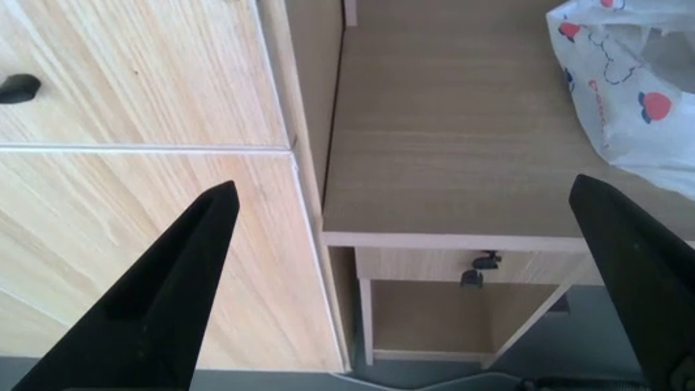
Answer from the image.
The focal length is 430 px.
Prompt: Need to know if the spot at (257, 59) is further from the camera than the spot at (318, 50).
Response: no

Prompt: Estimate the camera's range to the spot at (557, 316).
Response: around 104.7 centimeters

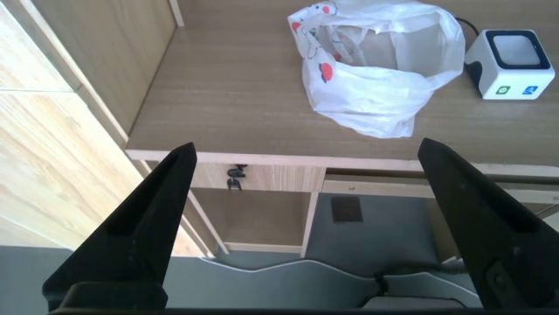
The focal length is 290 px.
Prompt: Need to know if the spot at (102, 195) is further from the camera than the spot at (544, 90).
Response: yes

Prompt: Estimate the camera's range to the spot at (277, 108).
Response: around 48.0 centimeters

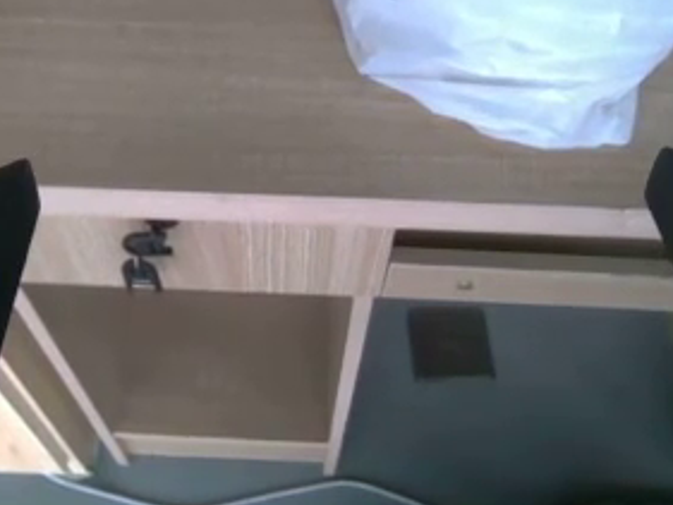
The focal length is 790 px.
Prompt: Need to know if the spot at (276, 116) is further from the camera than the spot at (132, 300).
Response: no

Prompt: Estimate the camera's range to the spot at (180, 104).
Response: around 45.2 centimeters

